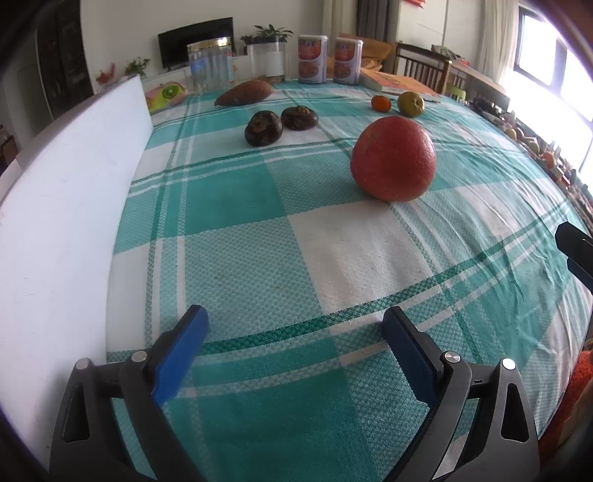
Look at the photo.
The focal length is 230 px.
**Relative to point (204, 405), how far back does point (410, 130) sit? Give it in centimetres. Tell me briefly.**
4.3 centimeters farther.

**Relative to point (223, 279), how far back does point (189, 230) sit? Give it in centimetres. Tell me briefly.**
2.3 centimeters farther.

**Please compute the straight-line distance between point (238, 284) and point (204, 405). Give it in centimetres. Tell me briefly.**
Best guess: 7.0 centimeters.

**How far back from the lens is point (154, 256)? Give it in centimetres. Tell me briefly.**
Close to 13.5 centimeters.

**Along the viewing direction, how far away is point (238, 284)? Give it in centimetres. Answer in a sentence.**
I'd say 12.6 centimeters.

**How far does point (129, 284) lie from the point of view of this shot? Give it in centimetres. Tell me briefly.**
Close to 12.2 centimeters.

